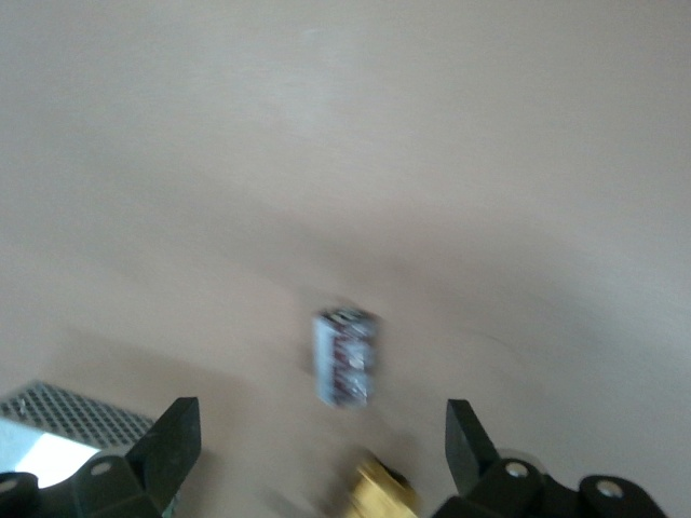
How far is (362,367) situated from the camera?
0.223m

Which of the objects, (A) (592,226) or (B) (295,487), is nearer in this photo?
(A) (592,226)

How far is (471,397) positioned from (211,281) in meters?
0.166

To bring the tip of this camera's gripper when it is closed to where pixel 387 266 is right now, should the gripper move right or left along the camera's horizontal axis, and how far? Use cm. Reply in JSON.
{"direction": "right", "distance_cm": 3.1}

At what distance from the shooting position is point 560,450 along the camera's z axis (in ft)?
0.781

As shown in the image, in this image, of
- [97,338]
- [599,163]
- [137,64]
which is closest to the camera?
[599,163]

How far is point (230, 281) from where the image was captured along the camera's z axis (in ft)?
0.805

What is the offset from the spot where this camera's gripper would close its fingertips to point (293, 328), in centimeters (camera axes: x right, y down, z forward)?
(-2.2, -2.4, 8.1)

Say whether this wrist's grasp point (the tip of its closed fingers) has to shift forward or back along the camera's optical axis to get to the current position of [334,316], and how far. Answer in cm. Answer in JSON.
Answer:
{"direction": "forward", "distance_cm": 6.3}

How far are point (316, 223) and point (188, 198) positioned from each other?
3.01 inches

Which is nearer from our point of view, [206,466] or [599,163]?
[599,163]

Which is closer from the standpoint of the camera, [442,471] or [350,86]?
[350,86]

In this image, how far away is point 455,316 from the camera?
23.3 cm

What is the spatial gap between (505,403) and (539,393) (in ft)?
0.063

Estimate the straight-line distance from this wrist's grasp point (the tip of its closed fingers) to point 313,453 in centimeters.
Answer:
10.9

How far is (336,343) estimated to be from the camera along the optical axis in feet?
0.721

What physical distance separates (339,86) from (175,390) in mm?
206

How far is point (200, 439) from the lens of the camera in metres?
0.153

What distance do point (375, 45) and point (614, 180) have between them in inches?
5.52

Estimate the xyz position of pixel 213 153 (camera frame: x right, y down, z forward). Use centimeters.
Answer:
(-7.6, -6.2, 23.4)

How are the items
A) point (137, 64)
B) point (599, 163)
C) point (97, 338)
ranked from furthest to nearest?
point (97, 338) > point (137, 64) > point (599, 163)

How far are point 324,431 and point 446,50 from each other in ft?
0.735

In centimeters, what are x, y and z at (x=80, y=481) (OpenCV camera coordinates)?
(-6.4, 5.2, 10.0)

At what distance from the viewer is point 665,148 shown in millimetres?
205

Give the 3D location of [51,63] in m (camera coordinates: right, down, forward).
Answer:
(-0.169, -0.114, 0.236)

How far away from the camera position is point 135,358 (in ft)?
0.859

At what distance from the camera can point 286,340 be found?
0.811ft
